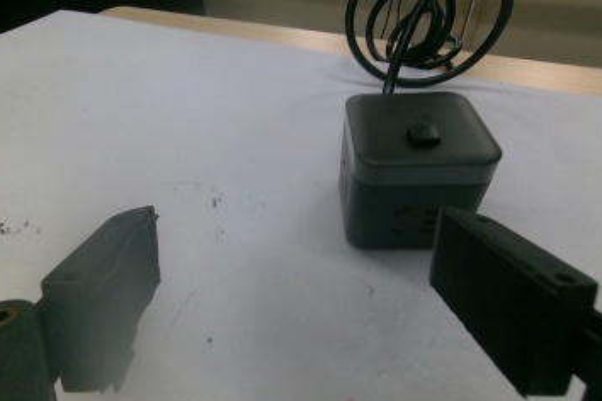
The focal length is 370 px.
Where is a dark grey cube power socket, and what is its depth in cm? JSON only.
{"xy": [420, 148], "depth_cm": 15.5}
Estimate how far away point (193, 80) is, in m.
0.346
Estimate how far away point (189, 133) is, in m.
0.281
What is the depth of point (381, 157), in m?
0.153
